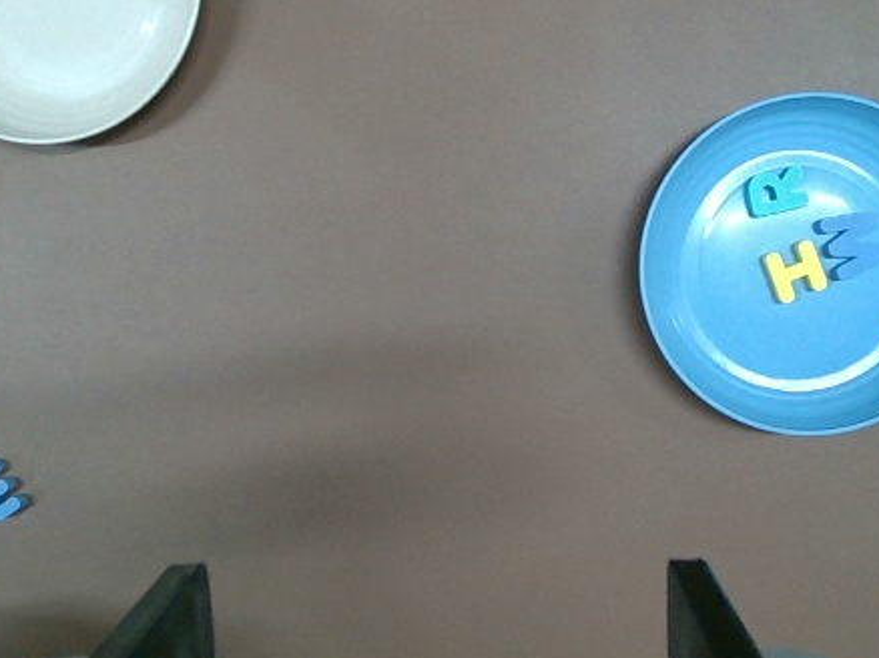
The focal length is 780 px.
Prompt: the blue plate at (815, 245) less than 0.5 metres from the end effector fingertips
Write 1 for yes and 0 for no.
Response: 1

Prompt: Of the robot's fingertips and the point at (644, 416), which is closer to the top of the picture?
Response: the point at (644, 416)

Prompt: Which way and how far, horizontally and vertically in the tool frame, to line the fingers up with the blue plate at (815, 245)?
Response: right by 0.208 metres / up by 0.051 metres

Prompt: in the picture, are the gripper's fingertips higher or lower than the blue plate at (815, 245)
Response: lower

